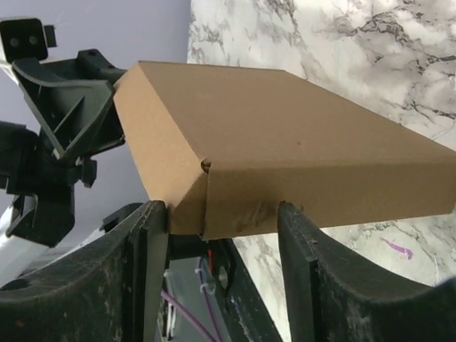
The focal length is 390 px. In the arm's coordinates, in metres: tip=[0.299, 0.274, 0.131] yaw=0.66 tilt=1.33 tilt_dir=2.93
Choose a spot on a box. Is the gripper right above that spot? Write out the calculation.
Box: at (249, 141)
Where the gripper would land: (225, 207)
Gap right in the picture: about -0.007 m (measured parallel to the ground, though from here the point appears right of the landing spot)
Gap up in the picture: about 0.026 m
Picture right, in the arm's axes = (cos(yaw), sin(yaw)) = (cos(0.66), sin(0.66)) = (0.790, 0.613)
Picture up, in the arm's axes = (-sin(yaw), cos(yaw)) = (-0.613, 0.790)
Move = gap right * picture right + gap up * picture up = -0.007 * (0.790, 0.613) + 0.026 * (-0.613, 0.790) = (-0.021, 0.016) m
Goal = tip + move = (0.299, 0.274) + (-0.021, 0.016) = (0.278, 0.290) m
Distance to move = sqrt((-0.021)^2 + 0.016^2) = 0.026 m
Lined up (within 0.02 m)? 0.026 >= 0.02, so no
